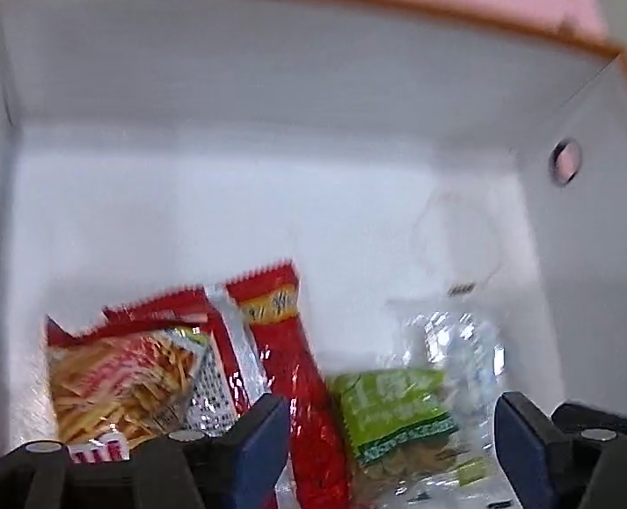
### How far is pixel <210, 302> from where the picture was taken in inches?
Around 11.2 in.

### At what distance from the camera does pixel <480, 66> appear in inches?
Around 11.7 in.

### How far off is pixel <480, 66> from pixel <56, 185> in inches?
Around 8.3 in.

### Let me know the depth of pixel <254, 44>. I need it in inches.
Around 10.6 in.

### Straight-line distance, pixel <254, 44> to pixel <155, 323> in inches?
Around 4.8 in.

